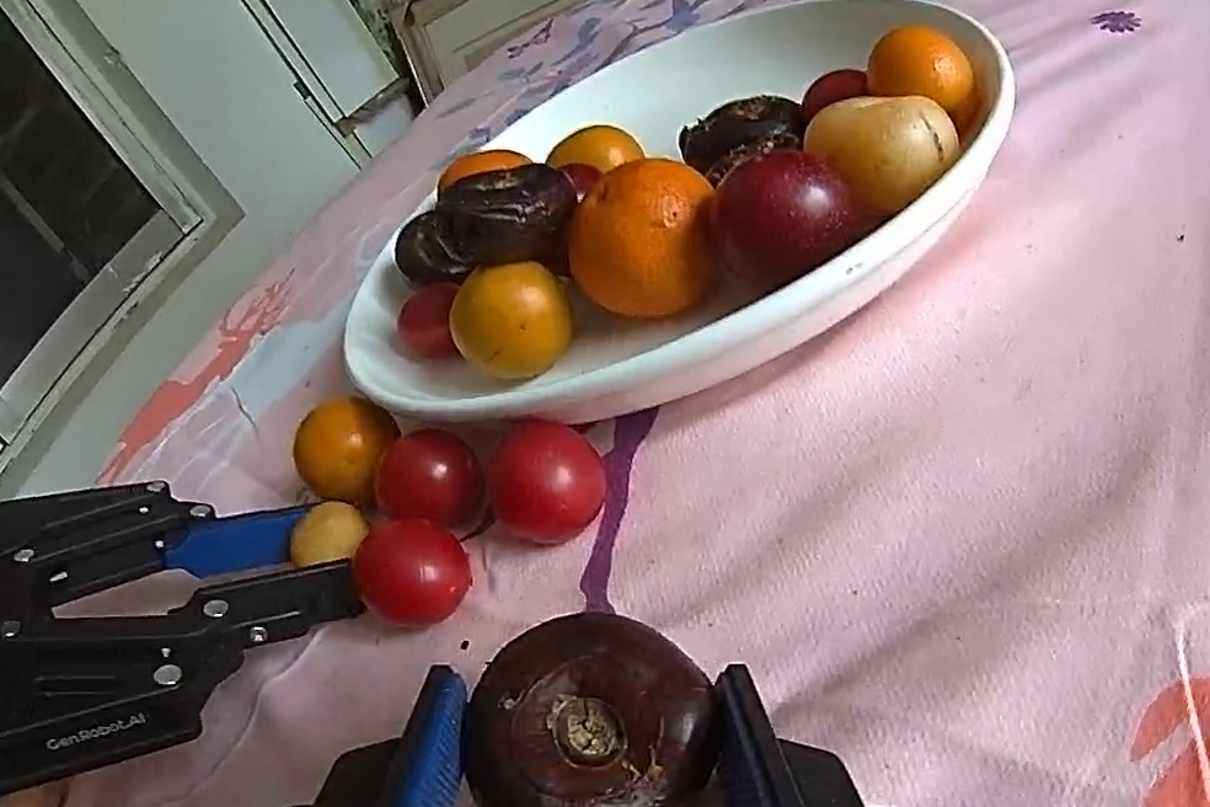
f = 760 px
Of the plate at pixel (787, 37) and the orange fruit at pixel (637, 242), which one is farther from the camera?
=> The plate.
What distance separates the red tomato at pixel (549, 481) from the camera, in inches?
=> 6.9 in.
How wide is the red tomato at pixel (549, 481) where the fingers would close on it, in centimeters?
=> 2.9 cm.
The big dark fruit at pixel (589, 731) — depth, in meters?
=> 0.110 m.
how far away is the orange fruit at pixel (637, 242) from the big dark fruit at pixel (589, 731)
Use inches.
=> 5.2 in.
